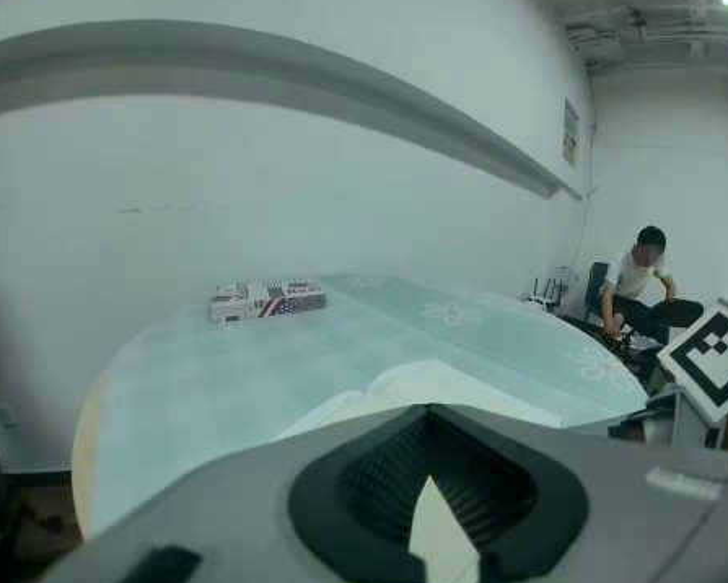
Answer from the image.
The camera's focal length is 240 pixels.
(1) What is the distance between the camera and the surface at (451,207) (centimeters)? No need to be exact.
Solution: 117cm or so.
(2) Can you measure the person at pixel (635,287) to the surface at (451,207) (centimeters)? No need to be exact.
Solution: Just about 160cm.
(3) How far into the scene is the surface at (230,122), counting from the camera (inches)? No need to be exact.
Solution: Roughly 26in.
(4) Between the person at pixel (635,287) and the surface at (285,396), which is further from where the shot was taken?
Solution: The person at pixel (635,287), by depth.
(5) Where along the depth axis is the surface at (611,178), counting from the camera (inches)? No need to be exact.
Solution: 62in.
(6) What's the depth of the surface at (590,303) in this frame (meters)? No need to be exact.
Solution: Roughly 1.57m from the viewpoint.
